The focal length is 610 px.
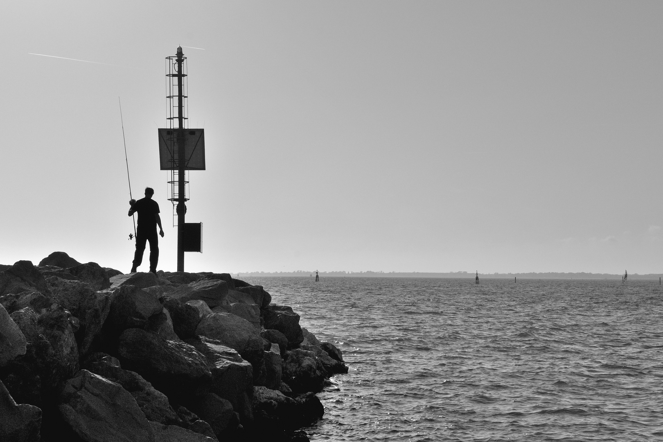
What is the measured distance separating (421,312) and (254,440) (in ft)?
98.1

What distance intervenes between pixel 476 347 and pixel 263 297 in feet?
30.7

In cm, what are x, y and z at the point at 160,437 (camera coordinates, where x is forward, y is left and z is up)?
(712, 201, -255)

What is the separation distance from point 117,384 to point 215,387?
2.20m

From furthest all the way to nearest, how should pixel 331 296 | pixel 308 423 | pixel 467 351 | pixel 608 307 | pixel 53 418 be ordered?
pixel 331 296
pixel 608 307
pixel 467 351
pixel 308 423
pixel 53 418

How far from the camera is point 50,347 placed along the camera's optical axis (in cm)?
693

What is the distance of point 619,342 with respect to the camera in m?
24.0

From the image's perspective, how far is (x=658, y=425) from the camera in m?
11.5

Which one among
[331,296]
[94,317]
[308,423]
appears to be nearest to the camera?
[94,317]

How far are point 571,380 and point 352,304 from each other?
32455 mm

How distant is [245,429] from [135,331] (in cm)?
253

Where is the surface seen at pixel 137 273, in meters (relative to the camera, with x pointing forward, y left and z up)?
(11.53, 3.70, -0.99)

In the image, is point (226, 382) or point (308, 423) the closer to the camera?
point (226, 382)

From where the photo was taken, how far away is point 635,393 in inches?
567

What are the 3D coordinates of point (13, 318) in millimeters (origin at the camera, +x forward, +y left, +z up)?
(6992, 3678, -1123)

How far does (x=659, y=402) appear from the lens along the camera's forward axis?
13.4 metres

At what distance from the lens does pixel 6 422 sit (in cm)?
588

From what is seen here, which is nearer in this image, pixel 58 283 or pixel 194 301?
pixel 58 283

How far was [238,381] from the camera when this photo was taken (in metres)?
9.47

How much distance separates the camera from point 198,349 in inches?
380

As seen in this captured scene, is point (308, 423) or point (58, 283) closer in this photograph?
point (58, 283)

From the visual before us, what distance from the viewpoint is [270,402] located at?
10.5 metres

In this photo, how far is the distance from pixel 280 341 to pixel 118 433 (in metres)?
7.13
